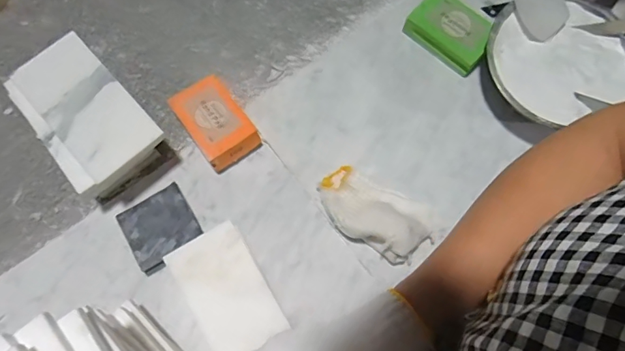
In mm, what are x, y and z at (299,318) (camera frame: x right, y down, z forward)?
(-13, 143, 444)

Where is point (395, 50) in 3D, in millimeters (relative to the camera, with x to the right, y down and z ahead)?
(100, -152, 539)

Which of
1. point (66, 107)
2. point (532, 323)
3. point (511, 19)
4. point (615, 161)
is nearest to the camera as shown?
point (532, 323)

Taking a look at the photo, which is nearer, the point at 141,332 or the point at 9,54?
the point at 141,332

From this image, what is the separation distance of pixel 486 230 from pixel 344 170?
205mm

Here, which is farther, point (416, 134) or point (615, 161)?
point (416, 134)

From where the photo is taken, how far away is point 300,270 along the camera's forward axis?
457 millimetres

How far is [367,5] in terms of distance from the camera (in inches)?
22.05

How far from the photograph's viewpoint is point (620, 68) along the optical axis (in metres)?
0.49

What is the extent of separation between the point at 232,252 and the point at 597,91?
421 millimetres

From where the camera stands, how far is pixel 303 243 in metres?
0.46

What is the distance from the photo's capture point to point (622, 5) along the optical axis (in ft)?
1.78

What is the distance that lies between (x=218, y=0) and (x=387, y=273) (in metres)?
0.39

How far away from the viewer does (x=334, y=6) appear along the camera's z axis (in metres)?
0.56

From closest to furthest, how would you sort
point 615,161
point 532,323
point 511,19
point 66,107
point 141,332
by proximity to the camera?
point 532,323, point 615,161, point 141,332, point 66,107, point 511,19

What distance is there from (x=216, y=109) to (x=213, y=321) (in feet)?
0.70

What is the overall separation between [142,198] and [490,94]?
0.41 metres

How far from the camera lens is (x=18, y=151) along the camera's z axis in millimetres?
495

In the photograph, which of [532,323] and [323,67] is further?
[323,67]

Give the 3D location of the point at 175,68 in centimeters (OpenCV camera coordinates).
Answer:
(-16.5, -12.9, 53.4)

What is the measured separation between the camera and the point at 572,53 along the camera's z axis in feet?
1.64

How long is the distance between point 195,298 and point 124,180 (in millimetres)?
159

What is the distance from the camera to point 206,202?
1.560 feet
